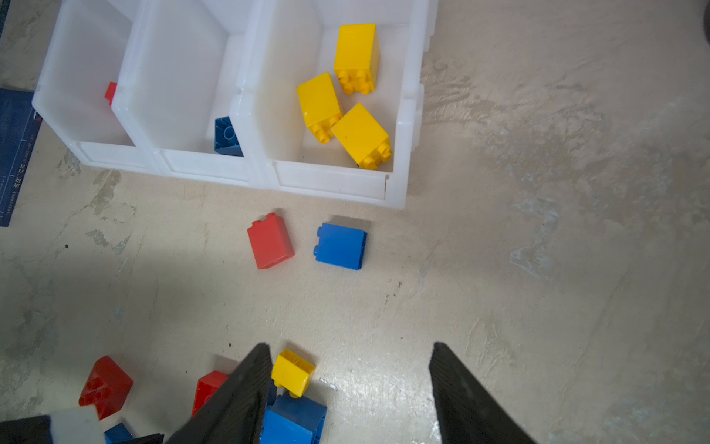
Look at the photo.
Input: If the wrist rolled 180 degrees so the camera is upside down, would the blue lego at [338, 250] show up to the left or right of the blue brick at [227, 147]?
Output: Left
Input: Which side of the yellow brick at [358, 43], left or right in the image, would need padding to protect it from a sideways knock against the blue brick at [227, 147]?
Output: Left
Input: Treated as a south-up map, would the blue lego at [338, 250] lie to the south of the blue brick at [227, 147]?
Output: No
